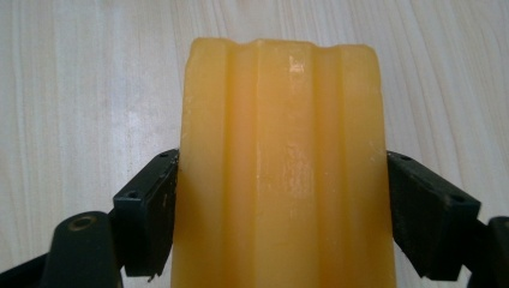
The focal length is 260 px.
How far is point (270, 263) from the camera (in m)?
0.074
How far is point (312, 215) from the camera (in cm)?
7.7
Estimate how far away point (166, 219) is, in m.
0.074
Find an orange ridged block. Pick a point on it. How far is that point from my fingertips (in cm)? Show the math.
Where the fingertips would meet: at (274, 159), depth ≈ 11.2 cm
Orange ridged block: at (283, 215), depth ≈ 7.6 cm
Forward = object depth - fingertip depth = 7.6 - 11.2 = -3.6 cm
Right of the fingertips ≈ 0.0 cm
Down from the fingertips ≈ 1.4 cm
Distance = sqrt(forward^2 + right^2 + down^2) = sqrt((-3.6)^2 + 0.0^2 + 1.4^2) = 3.9 cm
